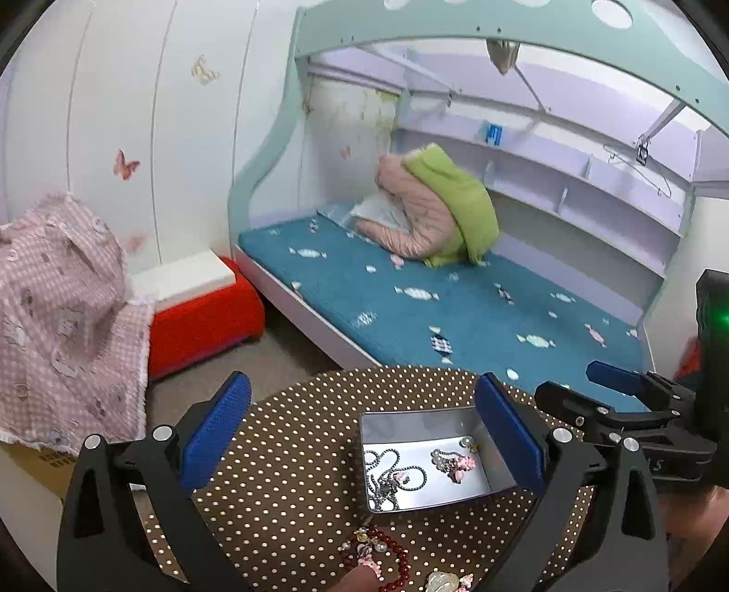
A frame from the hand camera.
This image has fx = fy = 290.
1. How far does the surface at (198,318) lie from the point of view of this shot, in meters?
About 0.99 m
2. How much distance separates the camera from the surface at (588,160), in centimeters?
About 101 cm
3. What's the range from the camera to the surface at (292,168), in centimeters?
About 137 cm
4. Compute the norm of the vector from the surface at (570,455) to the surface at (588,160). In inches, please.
About 65 in
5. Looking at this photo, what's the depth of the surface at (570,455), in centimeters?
About 5 cm
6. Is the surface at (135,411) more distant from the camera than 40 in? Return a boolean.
False
